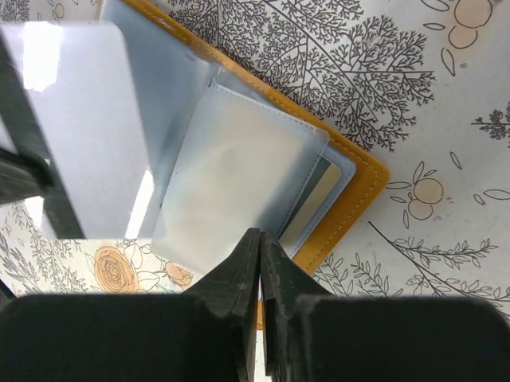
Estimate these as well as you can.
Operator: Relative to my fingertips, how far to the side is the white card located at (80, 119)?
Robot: Best guess: 61 millimeters left.
